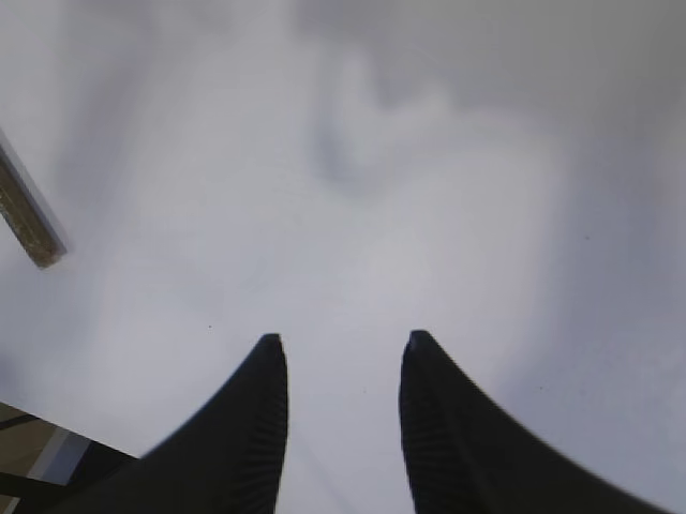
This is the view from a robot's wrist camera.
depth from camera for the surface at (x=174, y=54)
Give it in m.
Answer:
approx. 0.262 m
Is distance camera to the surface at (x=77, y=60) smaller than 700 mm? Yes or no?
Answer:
yes
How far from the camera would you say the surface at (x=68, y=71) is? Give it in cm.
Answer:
approx. 27.4 cm
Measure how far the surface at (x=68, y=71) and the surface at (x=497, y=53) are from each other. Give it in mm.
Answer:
approx. 214 mm
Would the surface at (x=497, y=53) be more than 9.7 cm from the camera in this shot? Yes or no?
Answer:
yes
